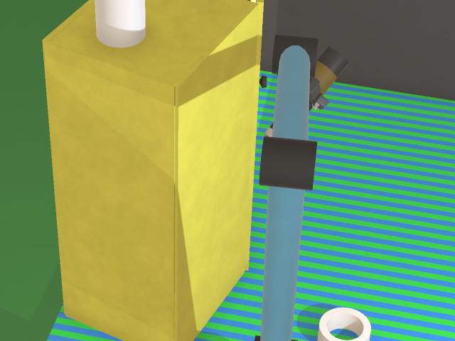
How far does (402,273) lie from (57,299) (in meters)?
1.228

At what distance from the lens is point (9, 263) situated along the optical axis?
12.099 ft

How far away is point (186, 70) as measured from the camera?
82.98 inches

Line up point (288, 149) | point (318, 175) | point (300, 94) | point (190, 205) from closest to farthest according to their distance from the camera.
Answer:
point (288, 149), point (300, 94), point (190, 205), point (318, 175)

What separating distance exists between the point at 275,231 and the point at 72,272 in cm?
64.1

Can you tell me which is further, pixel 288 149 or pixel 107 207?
pixel 107 207

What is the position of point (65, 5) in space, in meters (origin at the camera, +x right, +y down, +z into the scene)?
(-0.623, -0.637, 4.771)

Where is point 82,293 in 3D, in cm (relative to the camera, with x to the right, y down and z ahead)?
(-29.8, 25.3, 253.6)

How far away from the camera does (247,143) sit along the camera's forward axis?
8.101ft

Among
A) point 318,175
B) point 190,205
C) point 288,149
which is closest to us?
point 288,149

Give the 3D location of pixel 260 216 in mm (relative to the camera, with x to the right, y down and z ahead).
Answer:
(77, 106, 2867)

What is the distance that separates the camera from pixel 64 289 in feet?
8.389

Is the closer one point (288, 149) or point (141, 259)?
point (288, 149)

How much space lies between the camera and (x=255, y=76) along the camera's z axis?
2.387m

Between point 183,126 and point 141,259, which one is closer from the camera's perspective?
point 183,126

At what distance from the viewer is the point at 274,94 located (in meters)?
3.228

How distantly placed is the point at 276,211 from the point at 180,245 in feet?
1.302

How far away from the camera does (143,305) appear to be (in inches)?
96.75

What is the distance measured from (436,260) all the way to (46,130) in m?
1.805

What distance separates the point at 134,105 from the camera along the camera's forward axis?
84.35 inches

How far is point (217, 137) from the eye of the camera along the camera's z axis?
2.308 meters

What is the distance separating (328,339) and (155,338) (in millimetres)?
351

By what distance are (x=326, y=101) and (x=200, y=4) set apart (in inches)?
16.14
